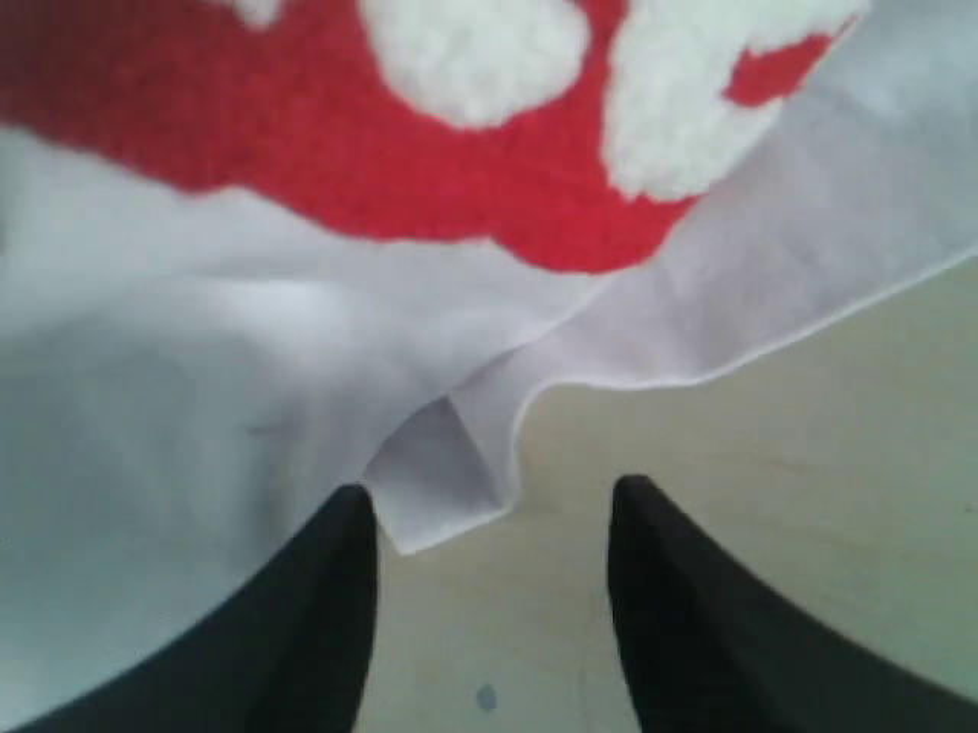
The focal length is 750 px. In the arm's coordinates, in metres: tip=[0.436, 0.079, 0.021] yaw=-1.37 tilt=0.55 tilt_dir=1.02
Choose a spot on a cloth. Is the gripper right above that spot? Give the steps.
Cloth: pixel (399, 358)
Going straight down, the gripper lands at: (533, 524)
Offset right in the picture ~ -0.020 m
Offset up in the picture ~ 0.030 m
Picture right, in the arm's axes = (cos(yaw), sin(yaw)) = (cos(-1.37), sin(-1.37)) = (0.199, -0.980)
Picture up, in the arm's axes = (-sin(yaw), cos(yaw)) = (0.980, 0.199)
Move = offset right * picture right + offset up * picture up = -0.020 * (0.199, -0.980) + 0.030 * (0.980, 0.199) = (0.025, 0.026) m
Goal = tip + move = (0.436, 0.079) + (0.025, 0.026) = (0.461, 0.105) m
Distance to move = sqrt(0.025**2 + 0.026**2) = 0.036 m
Lined up (within 0.02 m)? 0.036 >= 0.02, so no
